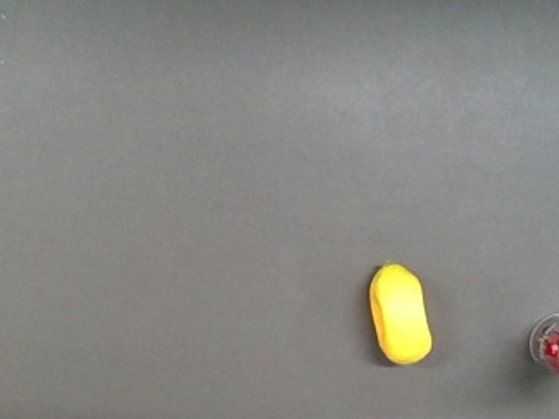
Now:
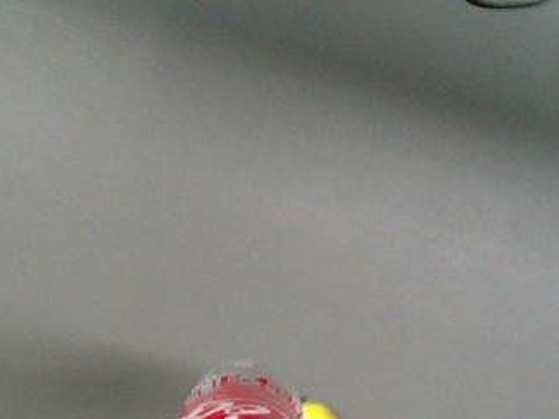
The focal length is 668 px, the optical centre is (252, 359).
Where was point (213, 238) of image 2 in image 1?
[258, 139]
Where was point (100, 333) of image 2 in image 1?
[175, 257]
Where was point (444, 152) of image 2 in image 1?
[453, 2]
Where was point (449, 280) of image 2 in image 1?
[485, 121]
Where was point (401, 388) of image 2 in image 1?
[465, 235]
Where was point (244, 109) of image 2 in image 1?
[258, 9]
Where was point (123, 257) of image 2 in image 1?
[179, 179]
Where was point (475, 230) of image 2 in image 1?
[498, 68]
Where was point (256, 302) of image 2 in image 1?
[313, 189]
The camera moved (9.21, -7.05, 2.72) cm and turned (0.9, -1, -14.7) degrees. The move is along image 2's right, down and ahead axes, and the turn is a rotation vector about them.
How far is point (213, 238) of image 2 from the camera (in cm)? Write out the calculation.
In image 1: (258, 139)
Lens distortion: small
With the camera's turn undone = (258, 139) rotated by (-0.9, 1, 14.7) degrees = (324, 160)
Disparity in x = 324 - 213 = 111 px
Pixels from centre = 324 - 252 = 72 px
Depth = (focal length · move right - pixels from centre · move ahead) / disparity = (668 · 9.21 - 72 · 2.72) / 111 = (6152.28 - 195.84) / 111 = 5956.44 / 111 = 53.7 cm
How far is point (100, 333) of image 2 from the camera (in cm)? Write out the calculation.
In image 1: (175, 257)
Lens distortion: small
With the camera's turn undone = (175, 257) rotated by (-0.9, 1, 14.7) degrees = (214, 253)
Disparity in x = 214 - 100 = 114 px
Pixels from centre = 214 - 252 = -38 px
Depth = (focal length · move right - pixels from centre · move ahead) / disparity = (668 · 9.21 - (-38) · 2.72) / 114 = (6152.28 - (-103.36)) / 114 = 6255.64 / 114 = 54.9 cm
